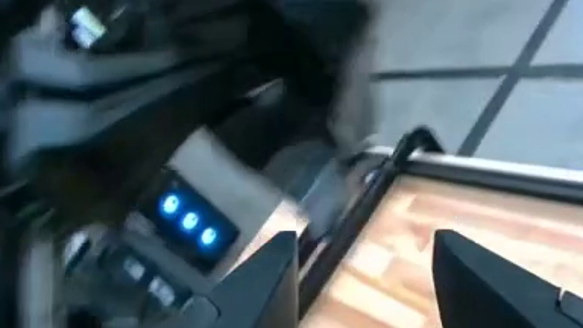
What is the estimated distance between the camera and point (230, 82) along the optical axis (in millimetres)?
192

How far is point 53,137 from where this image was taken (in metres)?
0.17

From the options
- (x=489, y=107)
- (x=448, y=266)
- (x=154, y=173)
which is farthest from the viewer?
(x=489, y=107)

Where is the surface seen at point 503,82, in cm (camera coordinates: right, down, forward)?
(89.2, -34.2, 201.4)

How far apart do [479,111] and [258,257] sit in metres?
2.06

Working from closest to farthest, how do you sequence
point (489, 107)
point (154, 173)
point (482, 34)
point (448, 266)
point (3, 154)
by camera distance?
point (448, 266)
point (3, 154)
point (154, 173)
point (489, 107)
point (482, 34)

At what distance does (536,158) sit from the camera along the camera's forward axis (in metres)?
1.63

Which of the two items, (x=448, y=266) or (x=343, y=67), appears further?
(x=343, y=67)

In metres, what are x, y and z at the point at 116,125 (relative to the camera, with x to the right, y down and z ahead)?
(-0.061, -0.014, 0.179)

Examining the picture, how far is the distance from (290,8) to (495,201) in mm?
433

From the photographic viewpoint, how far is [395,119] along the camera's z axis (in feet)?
7.62

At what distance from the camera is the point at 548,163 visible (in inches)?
62.25

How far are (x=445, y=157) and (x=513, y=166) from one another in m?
0.09

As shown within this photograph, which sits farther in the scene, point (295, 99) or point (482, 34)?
point (482, 34)

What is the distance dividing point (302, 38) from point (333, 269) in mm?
472

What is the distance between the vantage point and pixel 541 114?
5.755 ft

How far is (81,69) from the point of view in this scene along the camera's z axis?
7.58 inches

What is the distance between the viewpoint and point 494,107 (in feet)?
6.38

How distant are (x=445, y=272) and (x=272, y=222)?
68.5 cm

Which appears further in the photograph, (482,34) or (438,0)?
(438,0)

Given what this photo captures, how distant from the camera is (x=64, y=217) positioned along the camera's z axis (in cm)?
18.2

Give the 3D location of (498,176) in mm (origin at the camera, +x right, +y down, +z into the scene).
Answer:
(234, 15, 539)

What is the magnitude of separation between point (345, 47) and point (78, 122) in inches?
3.84
